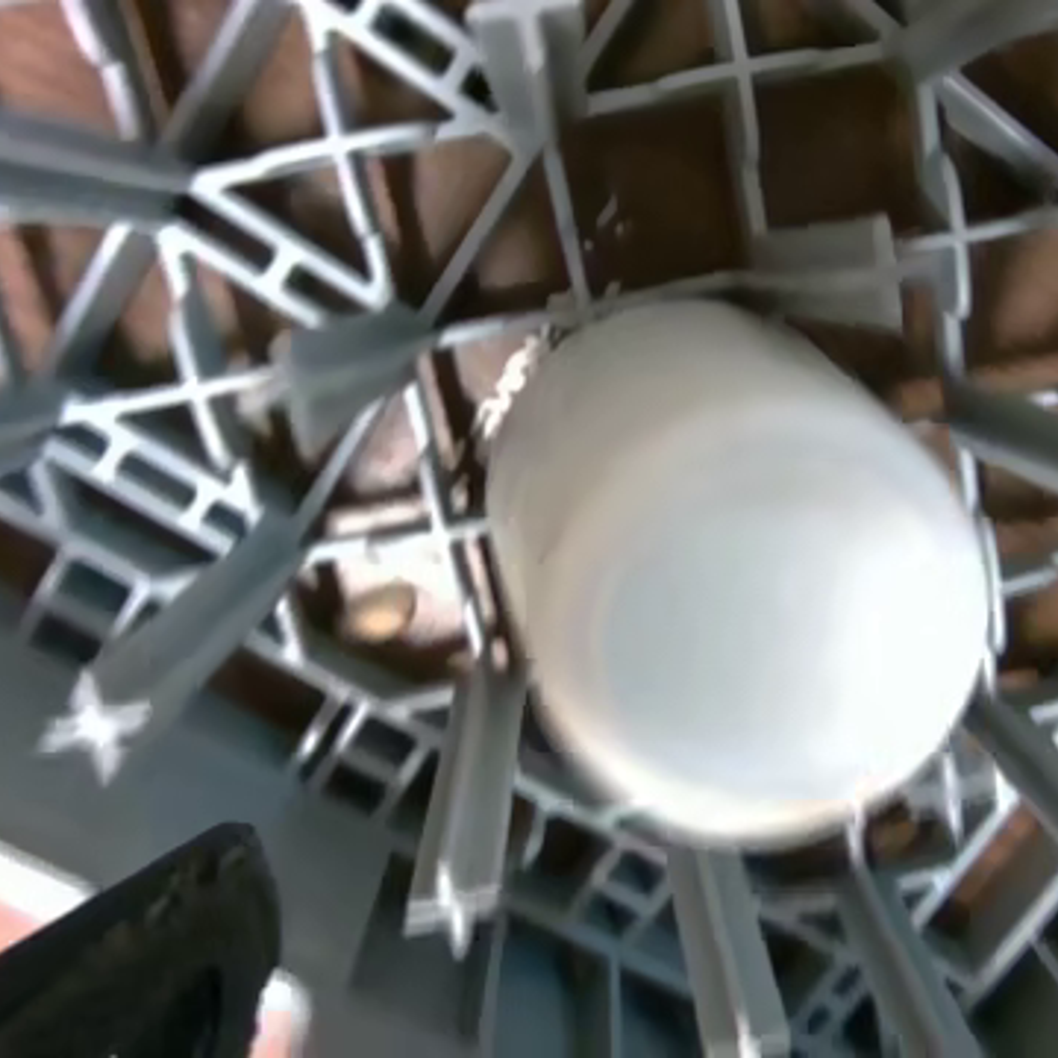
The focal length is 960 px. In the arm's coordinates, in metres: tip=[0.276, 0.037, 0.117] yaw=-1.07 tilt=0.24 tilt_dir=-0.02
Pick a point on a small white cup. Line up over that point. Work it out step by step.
Small white cup: at (739, 574)
Where the gripper would land: (646, 774)
Gap right in the picture ≈ 0.010 m
Gap up in the picture ≈ 0.024 m
Picture right, in the arm's axes = (cos(yaw), sin(yaw)) = (cos(-1.07), sin(-1.07)) = (0.480, -0.877)
Picture up, in the arm's axes = (-sin(yaw), cos(yaw)) = (0.877, 0.480)
Move = gap right · picture right + gap up · picture up = 0.010 · (0.480, -0.877) + 0.024 · (0.877, 0.480) = (0.026, 0.003) m
Target = tip + move = (0.276, 0.037) + (0.026, 0.003) = (0.302, 0.040) m
Length of the move = √(0.026² + 0.003²) = 0.026 m
Lined up already (within 0.02 m)? 0.026 ≥ 0.02, so no
